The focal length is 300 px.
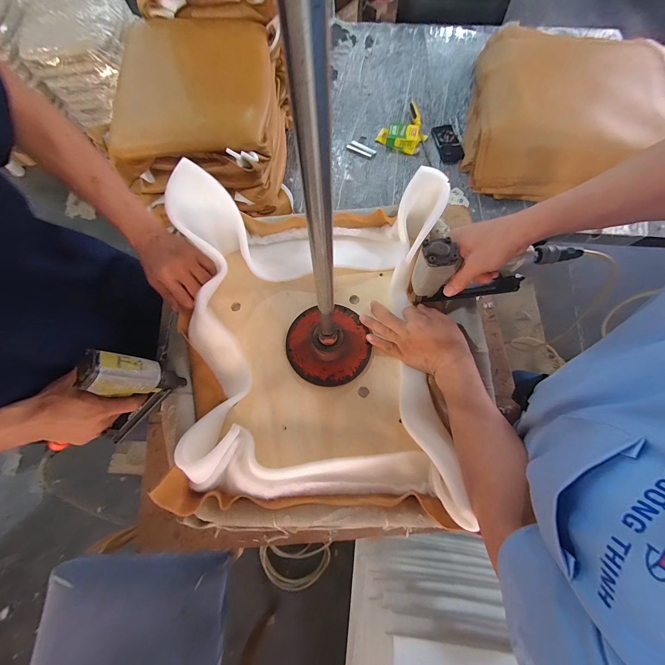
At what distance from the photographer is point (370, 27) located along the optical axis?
1332 mm

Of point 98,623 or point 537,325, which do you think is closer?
point 98,623

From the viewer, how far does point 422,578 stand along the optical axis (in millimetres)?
778

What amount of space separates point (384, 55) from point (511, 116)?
0.678 meters

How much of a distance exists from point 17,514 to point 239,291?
6.164 ft

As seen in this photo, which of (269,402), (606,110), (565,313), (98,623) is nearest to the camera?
(269,402)

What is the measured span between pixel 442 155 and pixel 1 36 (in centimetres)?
239.3

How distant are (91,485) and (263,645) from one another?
1.060 m

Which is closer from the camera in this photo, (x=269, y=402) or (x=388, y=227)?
(x=269, y=402)

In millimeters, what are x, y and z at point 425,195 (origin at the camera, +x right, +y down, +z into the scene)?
(151, -223, 483)

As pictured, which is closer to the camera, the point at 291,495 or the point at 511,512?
the point at 511,512

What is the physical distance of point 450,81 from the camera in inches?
47.49

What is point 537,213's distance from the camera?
1.207 feet

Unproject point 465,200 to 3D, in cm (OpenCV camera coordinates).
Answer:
(46.2, -46.1, 103.8)

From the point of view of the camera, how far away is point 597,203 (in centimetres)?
33.6

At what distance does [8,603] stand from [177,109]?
2027 mm

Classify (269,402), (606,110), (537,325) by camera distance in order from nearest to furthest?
1. (269,402)
2. (606,110)
3. (537,325)

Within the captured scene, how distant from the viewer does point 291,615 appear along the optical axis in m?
1.308

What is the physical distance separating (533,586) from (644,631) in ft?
0.331

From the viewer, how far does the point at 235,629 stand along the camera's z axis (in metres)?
1.123

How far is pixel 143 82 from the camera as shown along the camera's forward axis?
31.52 inches

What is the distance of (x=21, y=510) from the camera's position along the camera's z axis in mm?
1459

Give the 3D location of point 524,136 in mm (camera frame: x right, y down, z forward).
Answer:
(608, -621, 944)
